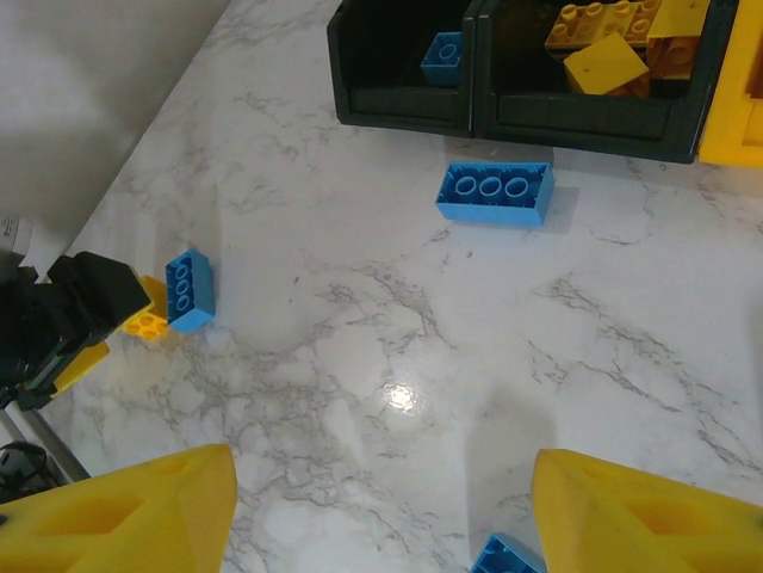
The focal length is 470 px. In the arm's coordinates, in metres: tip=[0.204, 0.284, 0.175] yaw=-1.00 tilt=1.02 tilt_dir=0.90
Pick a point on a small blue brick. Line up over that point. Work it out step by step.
Small blue brick: at (188, 273)
Spot straight below the gripper: (546, 516)
Offset right in the image ≈ -0.251 m
Offset up in the image ≈ 0.184 m
Image right, in the arm's axes = (cos(yaw), sin(yaw)) = (cos(-1.00), sin(-1.00)) = (0.540, -0.841)
Image up, in the arm's axes = (-sin(yaw), cos(yaw)) = (0.841, 0.540)
Move = offset right × image right + offset up × image up = -0.251 × (0.540, -0.841) + 0.184 × (0.841, 0.540) = (0.019, 0.310) m
Target = tip + move = (0.204, 0.284) + (0.019, 0.310) = (0.223, 0.594) m
Distance to move = √(0.019² + 0.310²) = 0.311 m
Lined up to begin with (within 0.02 m)? 0.311 ≥ 0.02, so no
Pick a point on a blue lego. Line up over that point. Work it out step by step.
Blue lego: at (491, 193)
Spot straight below the gripper: (546, 516)
Offset right in the image ≈ -0.001 m
Offset up in the image ≈ 0.178 m
Image right, in the arm's axes = (cos(yaw), sin(yaw)) = (cos(-1.00), sin(-1.00)) = (0.540, -0.841)
Image up, in the arm's axes = (-sin(yaw), cos(yaw)) = (0.841, 0.540)
Move = offset right × image right + offset up × image up = -0.001 × (0.540, -0.841) + 0.178 × (0.841, 0.540) = (0.149, 0.097) m
Target = tip + move = (0.204, 0.284) + (0.149, 0.097) = (0.353, 0.381) m
Distance to move = √(0.149² + 0.097²) = 0.178 m
Lined up to begin with (within 0.02 m)? 0.178 ≥ 0.02, so no
